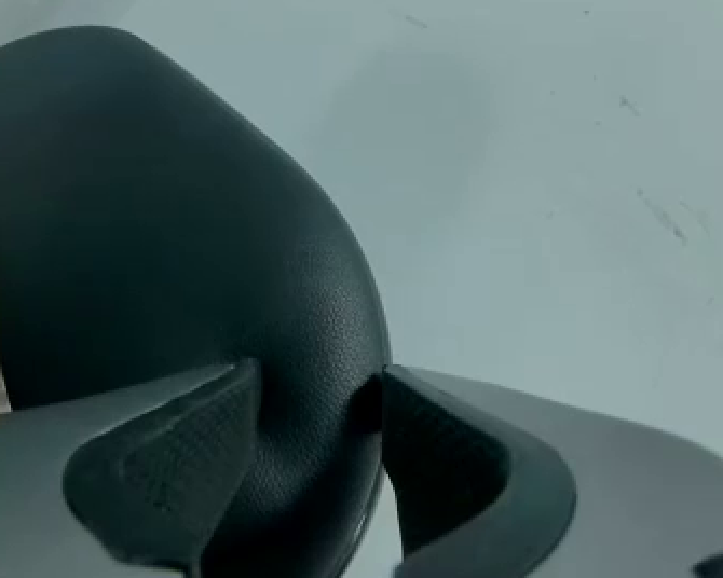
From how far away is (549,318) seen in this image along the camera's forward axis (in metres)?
0.34

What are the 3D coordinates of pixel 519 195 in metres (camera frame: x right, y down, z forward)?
(0.172, -0.094, 0.329)

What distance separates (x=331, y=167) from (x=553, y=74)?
287mm

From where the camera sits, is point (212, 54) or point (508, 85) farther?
point (212, 54)

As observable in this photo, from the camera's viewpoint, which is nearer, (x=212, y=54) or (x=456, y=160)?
(x=456, y=160)

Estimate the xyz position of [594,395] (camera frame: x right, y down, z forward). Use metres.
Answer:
(0.260, 0.128, 0.339)

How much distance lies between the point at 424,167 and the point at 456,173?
3.6cm

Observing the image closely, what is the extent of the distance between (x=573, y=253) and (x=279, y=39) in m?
0.46

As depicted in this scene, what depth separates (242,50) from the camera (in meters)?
0.37

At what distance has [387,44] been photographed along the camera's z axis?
1.086ft

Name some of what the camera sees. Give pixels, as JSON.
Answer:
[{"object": "padded backrest", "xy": [124, 227]}]

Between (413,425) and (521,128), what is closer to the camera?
(413,425)

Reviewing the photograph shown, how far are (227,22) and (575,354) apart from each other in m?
0.65

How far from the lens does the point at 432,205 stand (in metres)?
0.35

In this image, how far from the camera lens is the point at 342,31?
1.110 feet

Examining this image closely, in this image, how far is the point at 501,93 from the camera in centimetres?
31.7

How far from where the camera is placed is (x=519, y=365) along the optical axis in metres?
0.35

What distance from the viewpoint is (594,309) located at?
32.9cm
